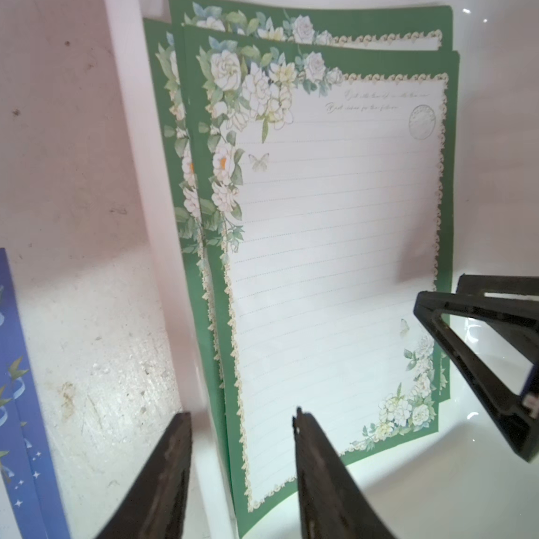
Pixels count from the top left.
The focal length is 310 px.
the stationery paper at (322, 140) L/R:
right
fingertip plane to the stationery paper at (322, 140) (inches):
4.7
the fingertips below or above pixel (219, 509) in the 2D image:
above
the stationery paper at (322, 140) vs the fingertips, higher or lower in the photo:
higher
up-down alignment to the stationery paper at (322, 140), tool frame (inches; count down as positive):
-2.4
